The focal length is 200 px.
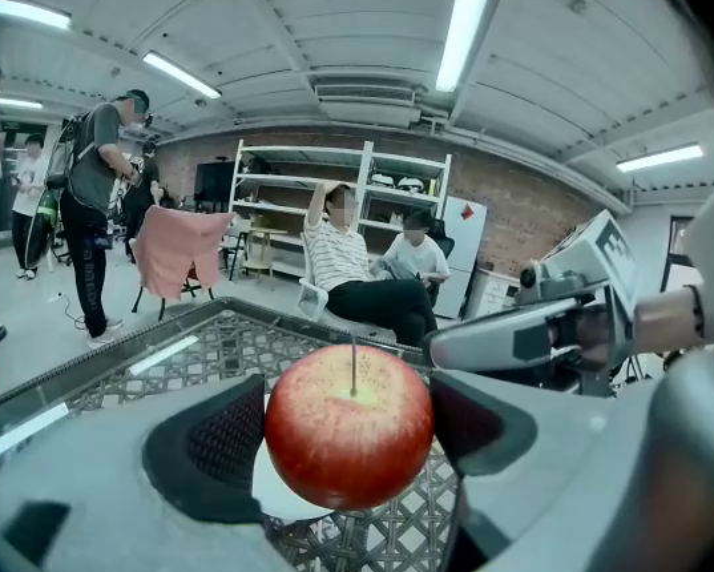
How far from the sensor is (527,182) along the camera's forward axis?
2541 millimetres

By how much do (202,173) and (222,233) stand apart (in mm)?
3082

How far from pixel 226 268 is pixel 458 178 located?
12.827 ft

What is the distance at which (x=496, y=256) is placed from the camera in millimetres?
2902

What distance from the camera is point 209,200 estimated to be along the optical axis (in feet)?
10.153

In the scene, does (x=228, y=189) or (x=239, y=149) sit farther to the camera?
(x=228, y=189)

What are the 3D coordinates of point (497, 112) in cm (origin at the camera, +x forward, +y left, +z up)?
(190.9, -199.6, 239.1)

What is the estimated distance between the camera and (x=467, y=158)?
2.640m

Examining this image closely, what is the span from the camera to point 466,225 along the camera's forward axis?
228.9 cm

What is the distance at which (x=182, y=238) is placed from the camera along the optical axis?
3.210ft

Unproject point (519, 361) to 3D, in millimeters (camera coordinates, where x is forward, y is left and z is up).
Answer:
(97, -95, -45)

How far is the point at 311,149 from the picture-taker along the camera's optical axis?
2.363 metres

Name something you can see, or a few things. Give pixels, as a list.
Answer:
- apple (351, 429)

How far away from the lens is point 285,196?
315.1cm

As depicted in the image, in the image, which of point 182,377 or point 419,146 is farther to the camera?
point 419,146

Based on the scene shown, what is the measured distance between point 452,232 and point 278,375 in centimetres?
256.6

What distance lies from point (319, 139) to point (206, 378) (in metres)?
3.791

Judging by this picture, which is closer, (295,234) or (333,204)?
(333,204)
